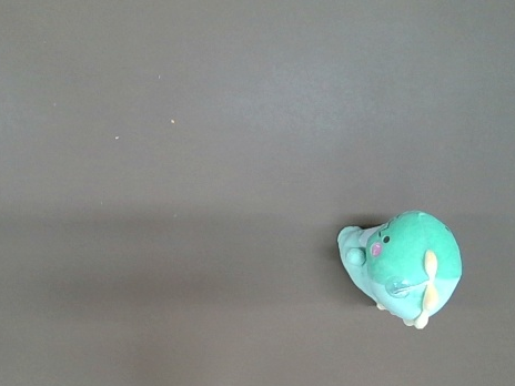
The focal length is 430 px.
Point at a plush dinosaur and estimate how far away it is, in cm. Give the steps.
Location: (404, 262)
Edges: (373, 227), (446, 301)
Apparent span = √((446 − 373)² + (301 − 227)²) = 104 px
Real span ≈ 11.5 cm
Distance from the camera = focal length × real span / apparent span = 430 × 11.5 / 104 = 47.5 cm
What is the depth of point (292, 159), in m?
0.610
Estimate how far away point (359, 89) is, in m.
0.585
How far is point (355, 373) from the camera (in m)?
0.685
